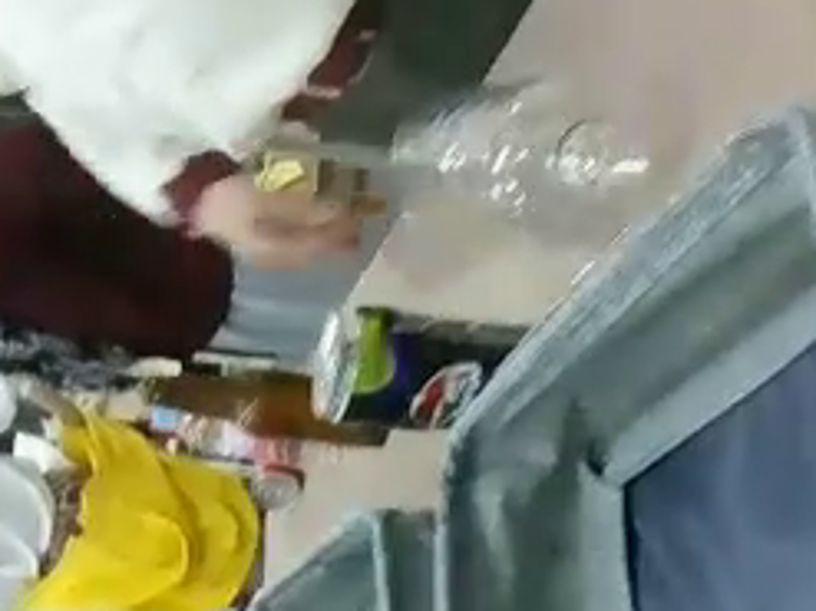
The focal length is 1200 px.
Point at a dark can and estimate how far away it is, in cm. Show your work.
Position in the image: (408, 371)
Opposite edges: (411, 426), (422, 317)
Apparent size = sqrt((422 - 411)^2 + (426 - 317)^2) = 110 px
True size ≈ 5.4 cm
Depth = focal length * true size / apparent size = 1200 * 5.4 / 110 = 58.9 cm
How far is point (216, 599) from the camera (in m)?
2.71
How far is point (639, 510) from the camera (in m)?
0.51
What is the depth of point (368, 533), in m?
0.64
